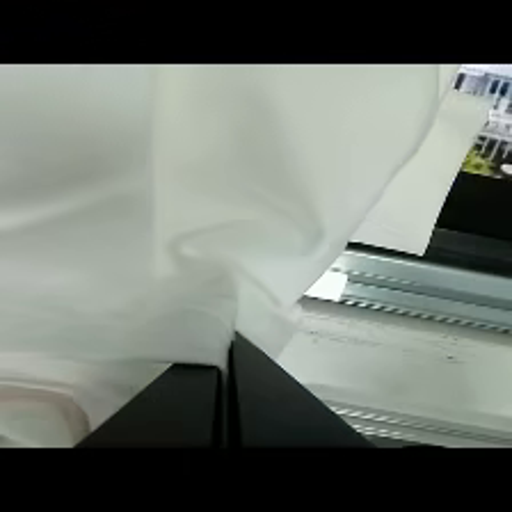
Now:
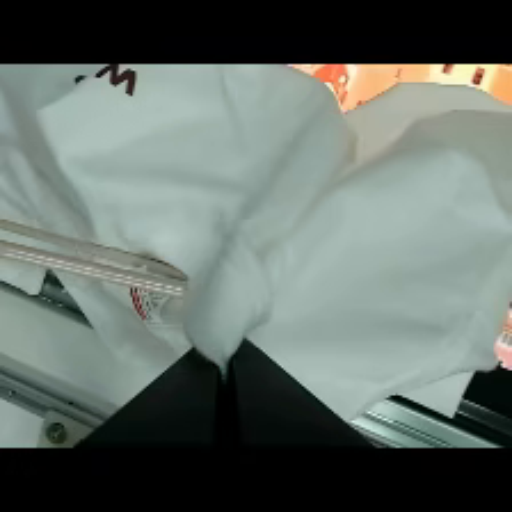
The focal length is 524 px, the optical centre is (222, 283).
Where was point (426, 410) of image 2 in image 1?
[392, 252]
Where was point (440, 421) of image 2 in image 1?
[411, 262]
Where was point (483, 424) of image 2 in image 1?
[465, 253]
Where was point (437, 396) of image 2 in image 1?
[406, 235]
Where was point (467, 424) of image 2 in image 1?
[445, 258]
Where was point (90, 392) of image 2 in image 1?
out of view
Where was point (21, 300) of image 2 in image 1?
out of view
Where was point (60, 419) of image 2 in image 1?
out of view
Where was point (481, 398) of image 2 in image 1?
[461, 223]
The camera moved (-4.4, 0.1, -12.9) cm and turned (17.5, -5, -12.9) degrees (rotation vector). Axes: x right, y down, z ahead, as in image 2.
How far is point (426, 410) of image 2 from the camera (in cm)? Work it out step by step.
In image 1: (392, 252)
Lens distortion: small
Without the rotation = (392, 252) rotated by (-17.5, 5, 12.9) degrees = (436, 463)
Parallax in y = 463 - 410 = 53 px
Pixels from centre = 463 - 283 = 180 px
Depth = (focal length · move down - pixels from centre · move ahead) / parallax = (524 · 0.1 - 180 · (-12.9)) / 53 = (52.4 - (-2322)) / 53 = 2374.4 / 53 = 44.8 cm
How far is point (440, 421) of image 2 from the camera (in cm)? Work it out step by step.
In image 1: (411, 262)
Lens distortion: small
Without the rotation = (411, 262) rotated by (-17.5, 5, 12.9) degrees = (456, 480)
Parallax in y = 480 - 421 = 59 px
Pixels from centre = 480 - 283 = 197 px
Depth = (focal length · move down - pixels from centre · move ahead) / parallax = (524 · 0.1 - 197 · (-12.9)) / 59 = (52.4 - (-2541.3)) / 59 = 2593.7 / 59 = 44.0 cm
